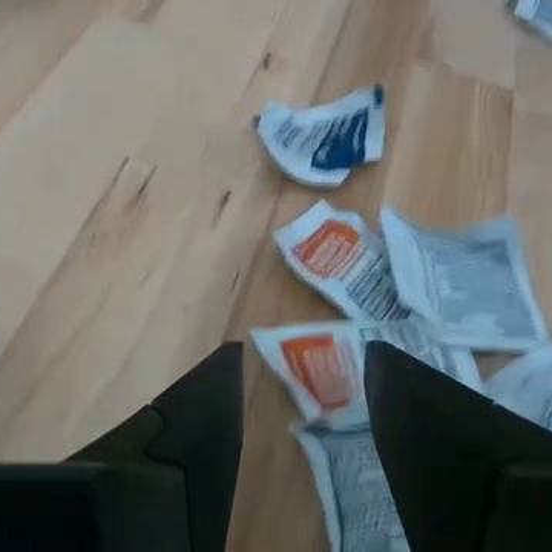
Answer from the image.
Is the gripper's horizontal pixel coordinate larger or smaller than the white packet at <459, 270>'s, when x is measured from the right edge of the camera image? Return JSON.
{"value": "larger"}
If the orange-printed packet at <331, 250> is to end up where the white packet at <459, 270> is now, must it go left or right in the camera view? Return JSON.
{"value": "right"}
